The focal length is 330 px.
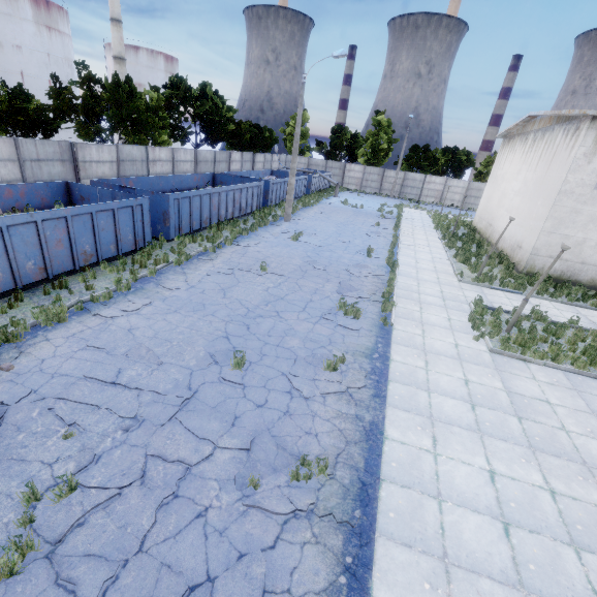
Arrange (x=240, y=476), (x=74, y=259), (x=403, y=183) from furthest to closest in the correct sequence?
(x=403, y=183) → (x=74, y=259) → (x=240, y=476)

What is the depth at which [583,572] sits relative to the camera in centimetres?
474

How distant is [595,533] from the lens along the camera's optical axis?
5338 mm

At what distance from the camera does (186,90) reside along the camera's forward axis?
111 feet

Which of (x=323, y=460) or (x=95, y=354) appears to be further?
(x=95, y=354)

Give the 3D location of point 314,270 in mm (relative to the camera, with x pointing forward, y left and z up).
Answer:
(15387, -710, 1304)

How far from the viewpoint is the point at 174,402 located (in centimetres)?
652

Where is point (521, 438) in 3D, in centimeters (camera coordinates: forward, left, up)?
(711, -477, -301)

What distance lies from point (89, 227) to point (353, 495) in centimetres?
1181

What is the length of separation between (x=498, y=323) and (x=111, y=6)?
6986 cm

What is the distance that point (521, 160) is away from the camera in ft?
79.8

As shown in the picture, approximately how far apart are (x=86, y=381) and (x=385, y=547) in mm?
6374

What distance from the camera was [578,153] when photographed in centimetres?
1665

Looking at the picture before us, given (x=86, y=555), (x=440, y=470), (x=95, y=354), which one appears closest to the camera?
(x=86, y=555)

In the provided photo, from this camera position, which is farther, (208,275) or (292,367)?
(208,275)

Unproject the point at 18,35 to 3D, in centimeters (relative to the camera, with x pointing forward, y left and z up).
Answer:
(4016, 3378, 3156)

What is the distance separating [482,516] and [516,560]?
645 millimetres

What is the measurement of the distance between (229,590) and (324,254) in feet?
50.5

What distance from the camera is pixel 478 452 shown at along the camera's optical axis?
656 cm

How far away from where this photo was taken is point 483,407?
7900mm

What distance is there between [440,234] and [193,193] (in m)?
20.0

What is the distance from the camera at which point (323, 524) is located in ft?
15.9

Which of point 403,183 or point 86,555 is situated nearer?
point 86,555
